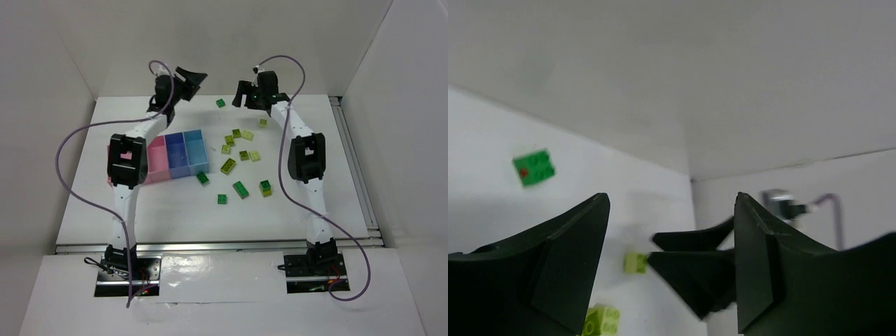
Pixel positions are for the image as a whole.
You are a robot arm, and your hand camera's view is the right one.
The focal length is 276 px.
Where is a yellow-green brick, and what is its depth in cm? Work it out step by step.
Location: (635, 263)
Edge pixels: (635, 252), (635, 273)
Size in pixels = 273 - 252 = 21 px
Real size: about 3.1 cm
Distance from the camera = focal length * real size / size in pixels = 276 * 3.1 / 21 = 40.7 cm
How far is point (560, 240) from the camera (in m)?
0.091
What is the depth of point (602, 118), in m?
0.341
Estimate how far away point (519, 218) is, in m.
0.281
